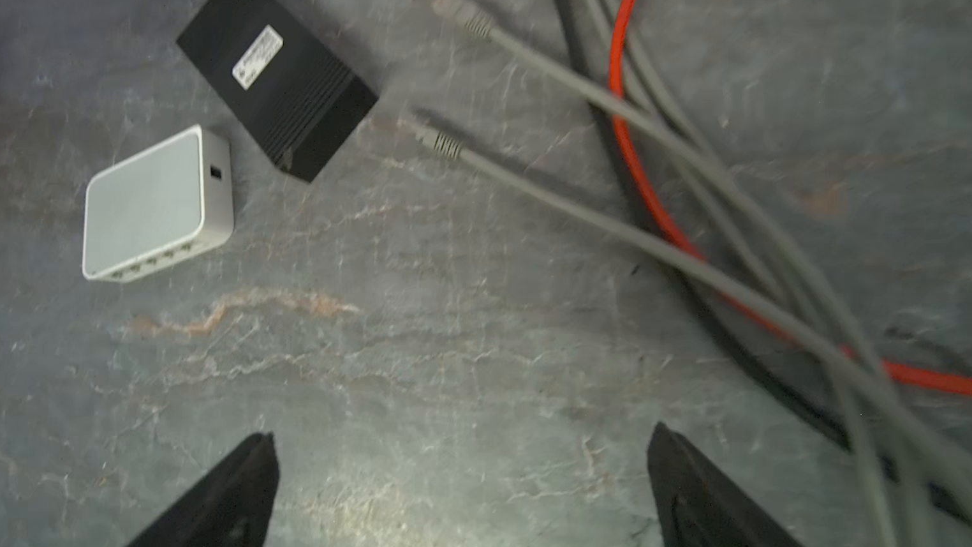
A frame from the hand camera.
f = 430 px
What lateral direction in this image must the white box @ x=156, y=217 travel to become aligned with the gripper?
Options: right | left
Answer: right
Which horizontal side of the robot's hand does the white label @ x=267, y=44 occupy in the photo?
Options: left | right
Answer: left
